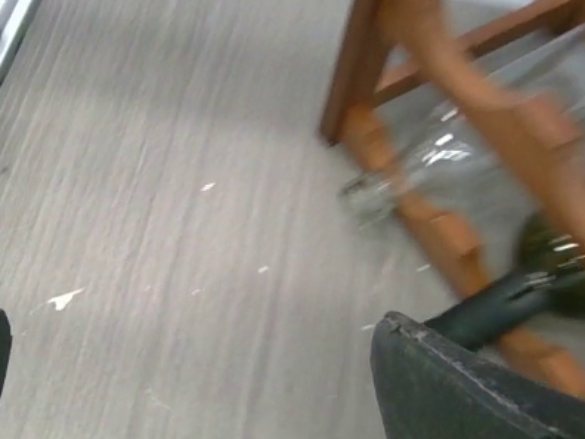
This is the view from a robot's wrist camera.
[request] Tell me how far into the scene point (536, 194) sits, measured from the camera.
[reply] Roughly 0.309 meters from the viewpoint.
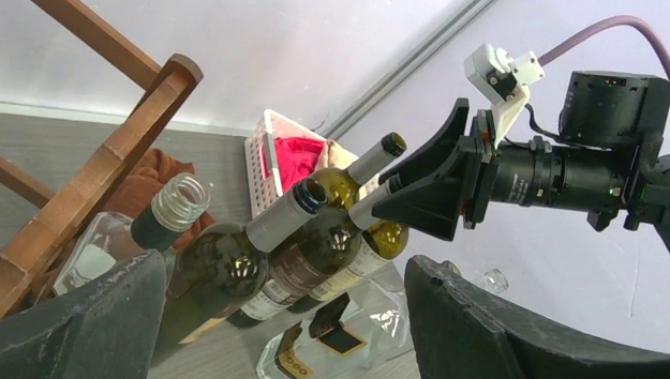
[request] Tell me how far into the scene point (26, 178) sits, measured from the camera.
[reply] Roughly 0.446 meters from the viewpoint.
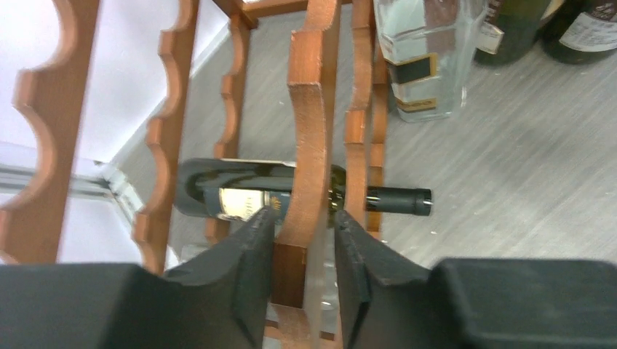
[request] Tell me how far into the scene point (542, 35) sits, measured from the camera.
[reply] Roughly 0.326 meters from the viewpoint.
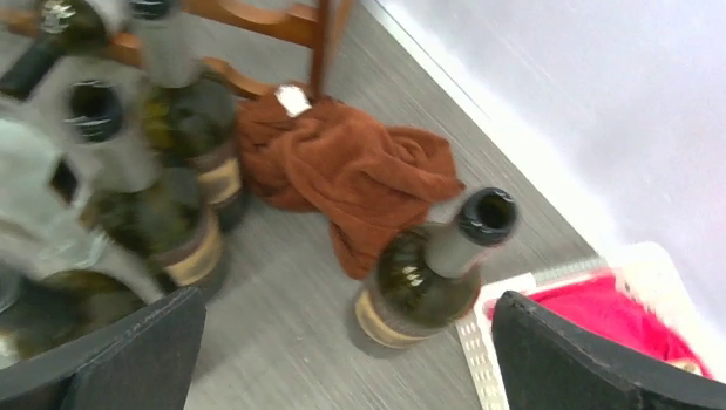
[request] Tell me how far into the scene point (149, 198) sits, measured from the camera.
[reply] Roughly 0.307 meters from the viewpoint.
